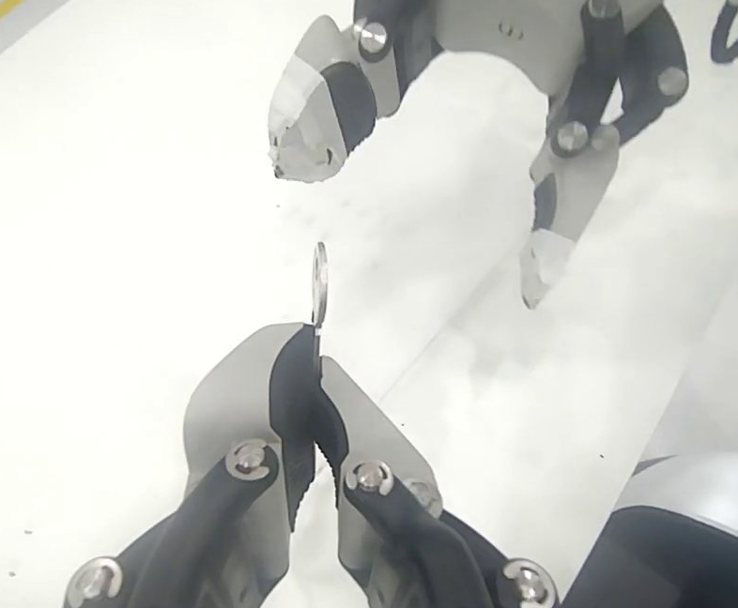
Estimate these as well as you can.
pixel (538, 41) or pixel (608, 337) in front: Pixel (538, 41)
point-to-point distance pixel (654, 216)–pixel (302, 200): 9.6 inches
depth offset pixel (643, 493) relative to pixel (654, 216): 9.8 inches
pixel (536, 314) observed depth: 11.7 inches
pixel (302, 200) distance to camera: 12.7 inches
